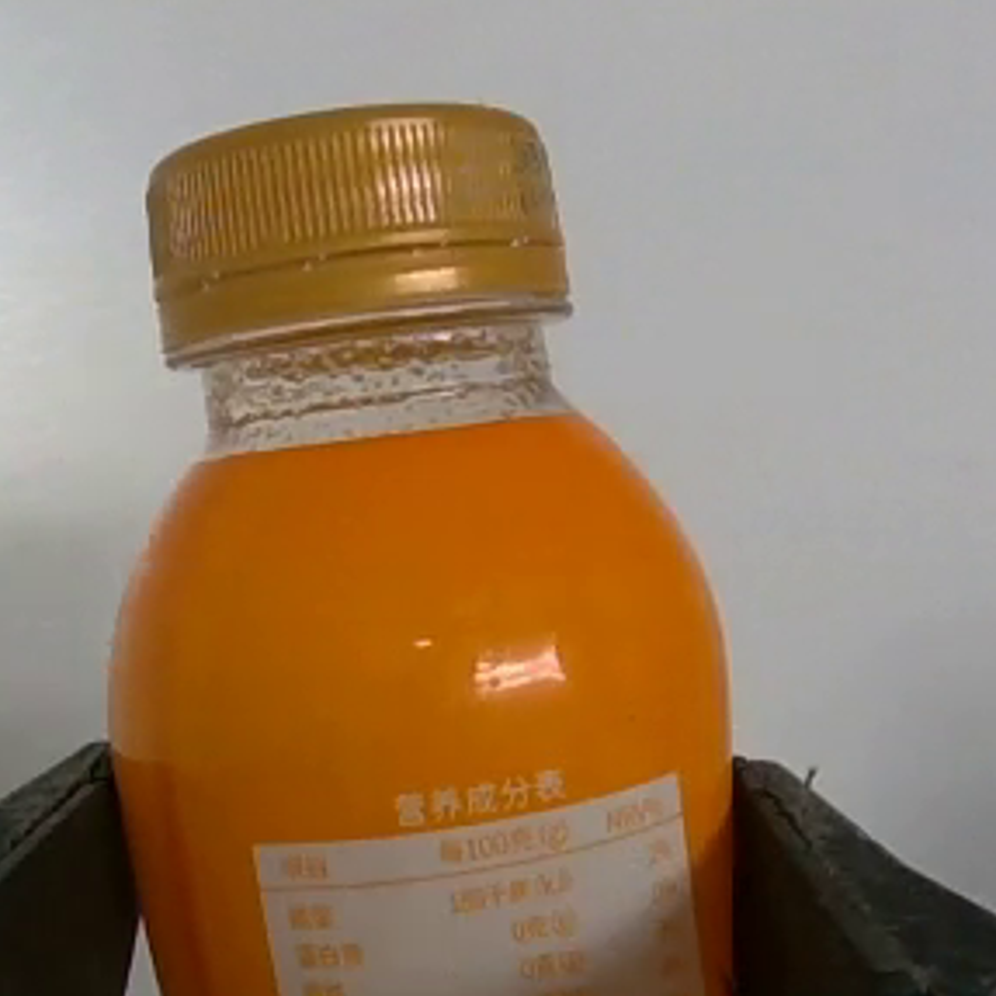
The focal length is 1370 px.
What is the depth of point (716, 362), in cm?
36.1
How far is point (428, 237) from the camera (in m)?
0.12
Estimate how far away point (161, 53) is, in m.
0.27
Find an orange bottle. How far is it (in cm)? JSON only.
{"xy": [421, 685], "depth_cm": 11.1}
